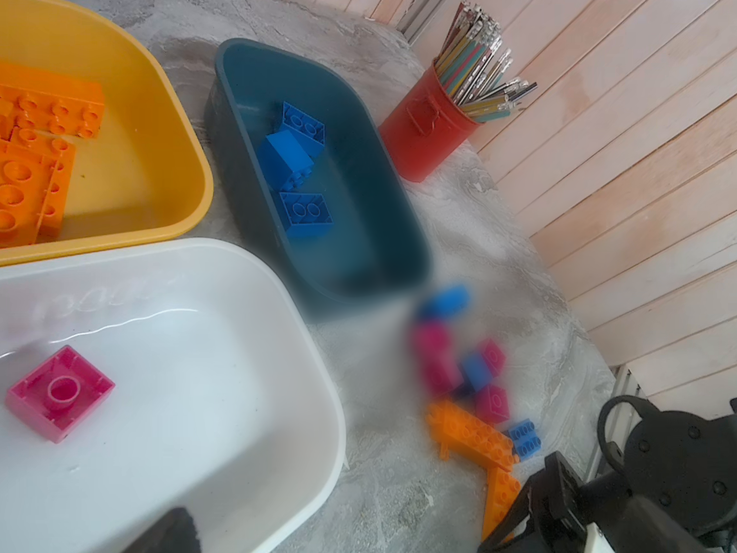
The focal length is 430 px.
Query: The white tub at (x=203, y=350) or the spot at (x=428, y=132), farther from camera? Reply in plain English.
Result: Probably the spot at (x=428, y=132).
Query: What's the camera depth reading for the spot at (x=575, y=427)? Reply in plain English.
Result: The spot at (x=575, y=427) sits about 55.8 centimeters away.
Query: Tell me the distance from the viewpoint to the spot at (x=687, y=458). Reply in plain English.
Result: Its depth is about 22.4 centimeters.
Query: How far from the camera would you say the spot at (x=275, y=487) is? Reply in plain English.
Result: About 28.9 centimeters.
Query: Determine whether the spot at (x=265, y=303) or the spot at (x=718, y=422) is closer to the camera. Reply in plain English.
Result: Pretty sure it's the spot at (x=718, y=422).
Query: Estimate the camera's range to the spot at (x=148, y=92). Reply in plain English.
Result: Somewhere near 32.0 centimeters.
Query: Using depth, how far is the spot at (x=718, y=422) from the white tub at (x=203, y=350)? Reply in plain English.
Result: It's about 31.8 centimeters.
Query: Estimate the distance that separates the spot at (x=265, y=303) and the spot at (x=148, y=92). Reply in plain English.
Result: My estimate is 16.4 centimeters.
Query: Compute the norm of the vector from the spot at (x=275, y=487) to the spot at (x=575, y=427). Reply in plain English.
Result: Roughly 43.7 centimeters in a straight line.
